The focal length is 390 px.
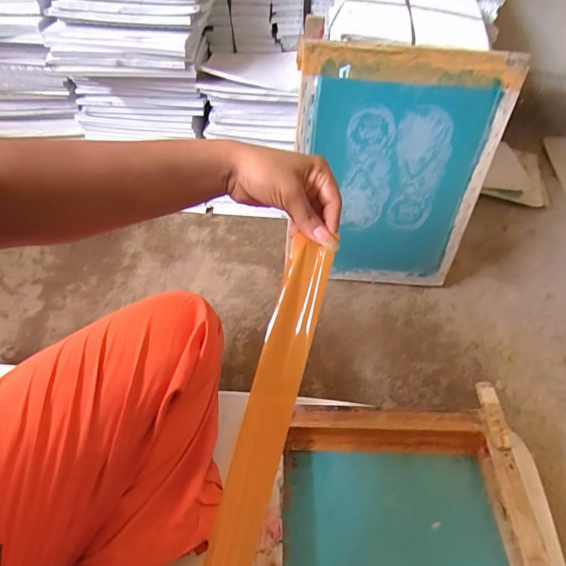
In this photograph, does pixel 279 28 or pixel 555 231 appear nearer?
pixel 279 28

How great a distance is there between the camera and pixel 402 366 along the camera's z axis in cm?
77.7

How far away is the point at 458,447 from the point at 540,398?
238 millimetres

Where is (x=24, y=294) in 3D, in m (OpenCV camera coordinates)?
(-0.540, 0.024, 0.819)

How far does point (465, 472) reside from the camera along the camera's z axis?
589 millimetres

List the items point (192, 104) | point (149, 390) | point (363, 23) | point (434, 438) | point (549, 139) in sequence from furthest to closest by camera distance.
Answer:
1. point (549, 139)
2. point (192, 104)
3. point (363, 23)
4. point (434, 438)
5. point (149, 390)

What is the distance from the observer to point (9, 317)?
782 millimetres

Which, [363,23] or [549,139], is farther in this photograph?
[549,139]

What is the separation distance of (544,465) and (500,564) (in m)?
0.22

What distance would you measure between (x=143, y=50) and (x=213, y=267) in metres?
0.45

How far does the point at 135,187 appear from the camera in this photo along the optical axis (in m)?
0.38

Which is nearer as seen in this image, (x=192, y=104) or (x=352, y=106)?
(x=352, y=106)

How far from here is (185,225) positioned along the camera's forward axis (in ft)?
3.26

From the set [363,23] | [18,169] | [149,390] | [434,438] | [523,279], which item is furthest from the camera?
[523,279]

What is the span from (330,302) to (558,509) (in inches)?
20.51

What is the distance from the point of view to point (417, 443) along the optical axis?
621 mm

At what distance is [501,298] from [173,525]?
0.79 metres

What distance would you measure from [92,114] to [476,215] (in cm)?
95.4

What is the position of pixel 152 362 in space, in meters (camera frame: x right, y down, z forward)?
(-0.167, 0.101, 0.500)

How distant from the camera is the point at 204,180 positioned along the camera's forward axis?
1.276 feet

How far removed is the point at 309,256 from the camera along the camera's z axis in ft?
1.26

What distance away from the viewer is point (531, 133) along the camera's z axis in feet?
4.14

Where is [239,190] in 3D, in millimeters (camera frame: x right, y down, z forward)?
(-44, -93, 397)
